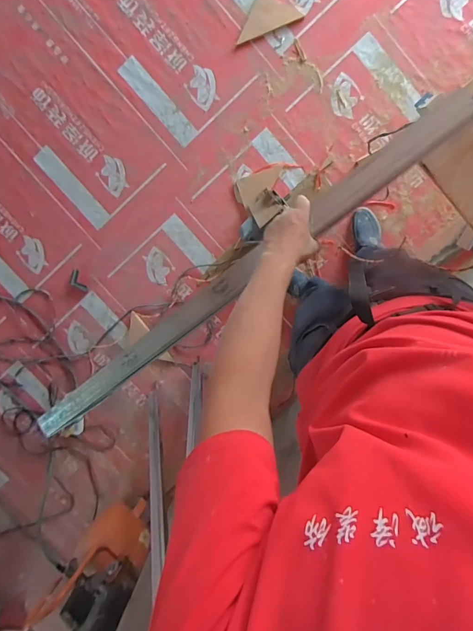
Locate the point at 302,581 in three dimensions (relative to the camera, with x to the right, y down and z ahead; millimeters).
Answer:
(41, 150, 238)

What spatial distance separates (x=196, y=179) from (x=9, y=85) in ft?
2.692

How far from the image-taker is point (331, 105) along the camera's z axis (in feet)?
4.183

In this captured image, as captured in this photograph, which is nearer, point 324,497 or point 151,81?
point 324,497

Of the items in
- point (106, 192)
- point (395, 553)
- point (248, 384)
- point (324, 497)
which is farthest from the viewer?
point (106, 192)

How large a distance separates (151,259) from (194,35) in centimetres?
93.3

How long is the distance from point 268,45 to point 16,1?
97.6cm

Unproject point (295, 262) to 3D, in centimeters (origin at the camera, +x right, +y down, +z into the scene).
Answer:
(9.6, -9.1, 56.2)

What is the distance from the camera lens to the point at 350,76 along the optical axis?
4.011ft

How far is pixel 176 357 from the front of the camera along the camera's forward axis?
1802 mm

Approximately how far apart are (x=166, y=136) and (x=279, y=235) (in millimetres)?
1106

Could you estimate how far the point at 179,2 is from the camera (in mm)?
1228

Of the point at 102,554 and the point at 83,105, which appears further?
the point at 102,554

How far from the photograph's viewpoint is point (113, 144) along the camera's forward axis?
58.48 inches

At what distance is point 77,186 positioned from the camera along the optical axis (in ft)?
5.156

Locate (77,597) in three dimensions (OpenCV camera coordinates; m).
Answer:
(-0.579, 1.026, 1.653)

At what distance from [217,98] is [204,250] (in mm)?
628

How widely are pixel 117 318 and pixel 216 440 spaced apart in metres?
1.510

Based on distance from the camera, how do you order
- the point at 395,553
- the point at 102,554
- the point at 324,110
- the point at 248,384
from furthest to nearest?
1. the point at 102,554
2. the point at 324,110
3. the point at 248,384
4. the point at 395,553

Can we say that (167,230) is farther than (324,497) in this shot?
Yes

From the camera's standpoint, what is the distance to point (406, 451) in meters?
0.266

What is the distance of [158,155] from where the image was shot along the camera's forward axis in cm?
146.5

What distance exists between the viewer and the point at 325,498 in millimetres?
271
